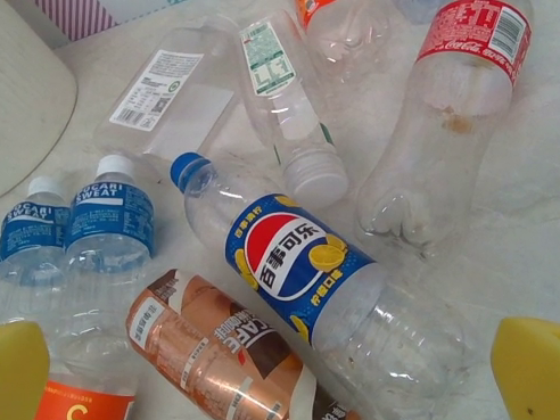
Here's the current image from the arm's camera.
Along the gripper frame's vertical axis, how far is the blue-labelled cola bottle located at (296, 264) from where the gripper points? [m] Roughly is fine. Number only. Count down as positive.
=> 0.07
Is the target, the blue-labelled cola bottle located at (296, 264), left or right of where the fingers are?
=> right
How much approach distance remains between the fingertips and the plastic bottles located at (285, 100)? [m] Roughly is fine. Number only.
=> 0.23
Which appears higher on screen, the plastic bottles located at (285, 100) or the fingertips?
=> the plastic bottles located at (285, 100)
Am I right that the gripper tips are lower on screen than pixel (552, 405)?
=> no
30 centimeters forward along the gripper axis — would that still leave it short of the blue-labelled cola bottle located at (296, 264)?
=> no
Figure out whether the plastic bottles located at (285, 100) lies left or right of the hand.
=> right
